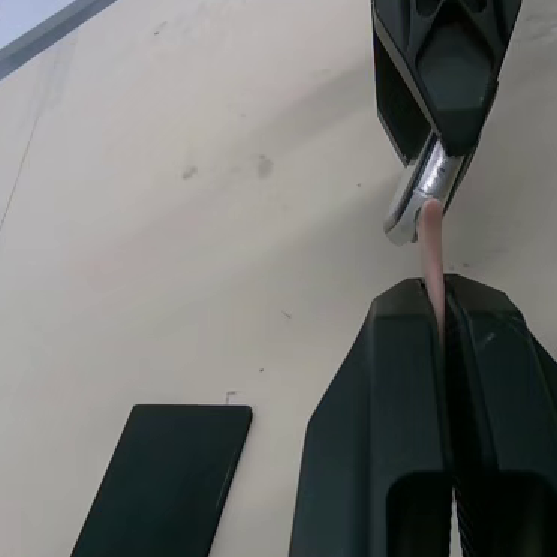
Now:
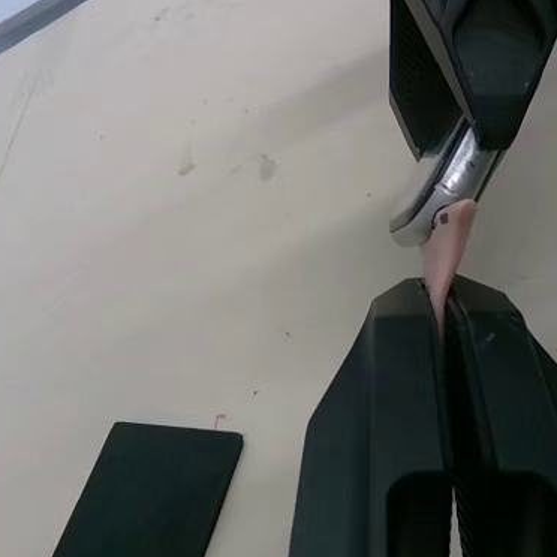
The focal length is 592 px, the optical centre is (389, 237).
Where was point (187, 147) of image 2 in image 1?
[190, 153]
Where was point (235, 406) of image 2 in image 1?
[244, 384]
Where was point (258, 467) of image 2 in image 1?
[266, 436]
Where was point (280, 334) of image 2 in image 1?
[283, 318]
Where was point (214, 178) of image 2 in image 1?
[217, 180]
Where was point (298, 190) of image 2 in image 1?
[295, 187]
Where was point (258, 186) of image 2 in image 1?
[257, 185]
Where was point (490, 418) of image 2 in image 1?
on the gripper
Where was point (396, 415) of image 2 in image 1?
on the gripper
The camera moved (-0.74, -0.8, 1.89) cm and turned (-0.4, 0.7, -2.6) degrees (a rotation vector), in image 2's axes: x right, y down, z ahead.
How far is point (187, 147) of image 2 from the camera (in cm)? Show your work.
Same point in image 1: (190, 153)
Lens distortion: small
Corrected for the turn = (190, 153) rotated by (0.4, -0.7, 2.6) degrees = (186, 139)
Parallax in y = 139 - 147 = -8 px, too small to triangulate
Depth by eye ≈ 37.1 cm
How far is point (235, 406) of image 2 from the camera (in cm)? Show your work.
Same point in image 1: (244, 384)
Lens distortion: small
Corrected for the turn = (244, 384) rotated by (0.4, -0.7, 2.6) degrees = (230, 373)
Parallax in y = 373 - 406 = -33 px
Pixels from centre = 373 - 237 = 136 px
Depth = (focal length × move down - pixels from centre × move ahead) / parallax = (592 × (-0.8) - 136 × 1.89) / (-33) = (-473.6 - 257.04) / (-33) = -730.64 / (-33) = 22.1 cm
